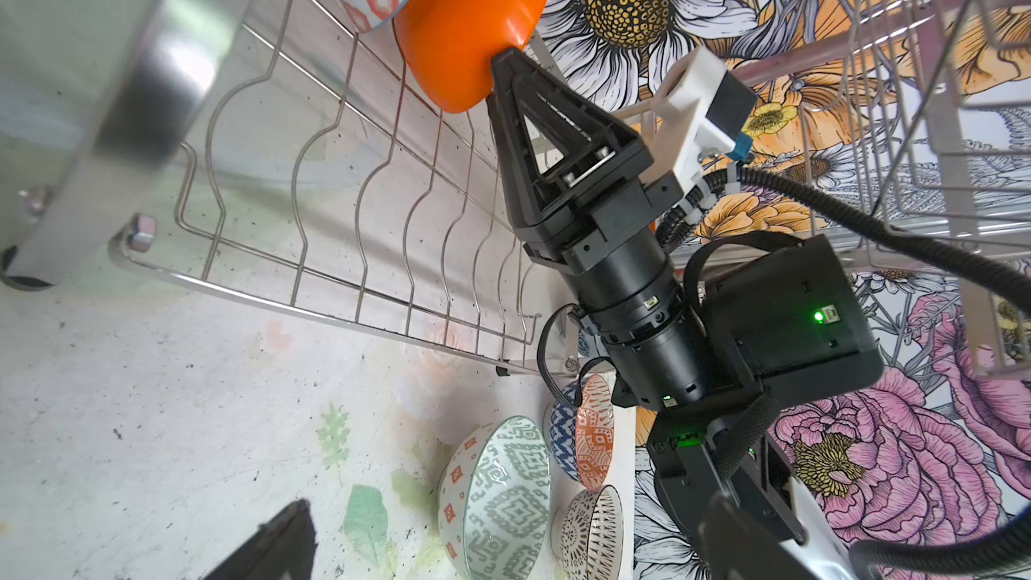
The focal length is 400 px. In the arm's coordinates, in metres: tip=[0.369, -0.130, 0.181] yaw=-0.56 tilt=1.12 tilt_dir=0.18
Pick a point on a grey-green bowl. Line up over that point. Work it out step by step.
Grey-green bowl: at (504, 509)
Spot straight below the gripper: (198, 456)
Gap right in the image: about 0.226 m
Gap up in the image: about -0.073 m
Image right, in the arm's axes = (cos(yaw), sin(yaw)) = (cos(-0.56), sin(-0.56)) = (0.847, -0.531)
Image up, in the arm's axes = (-sin(yaw), cos(yaw)) = (0.531, 0.847)
Move = gap right * image right + gap up * image up = 0.226 * (0.847, -0.531) + (-0.073) * (0.531, 0.847) = (0.153, -0.182) m
Target = tip + move = (0.369, -0.130) + (0.153, -0.182) = (0.522, -0.312) m
Distance to move = sqrt(0.153^2 + (-0.182)^2) = 0.238 m
Lined up already (within 0.02 m)? 0.238 >= 0.02, so no
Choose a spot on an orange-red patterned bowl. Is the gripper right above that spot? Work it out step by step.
Orange-red patterned bowl: at (594, 432)
Spot straight below the gripper: (198, 456)
Gap right in the image: about 0.407 m
Gap up in the image: about -0.030 m, after correcting for the viewing angle (in raw pixels, the point is above the landing spot)
Image right, in the arm's axes = (cos(yaw), sin(yaw)) = (cos(-0.56), sin(-0.56)) = (0.847, -0.531)
Image up, in the arm's axes = (-sin(yaw), cos(yaw)) = (0.531, 0.847)
Move = gap right * image right + gap up * image up = 0.407 * (0.847, -0.531) + (-0.030) * (0.531, 0.847) = (0.329, -0.242) m
Target = tip + move = (0.369, -0.130) + (0.329, -0.242) = (0.698, -0.372) m
Distance to move = sqrt(0.329^2 + (-0.242)^2) = 0.408 m
Lined up (within 0.02 m)? 0.408 >= 0.02, so no
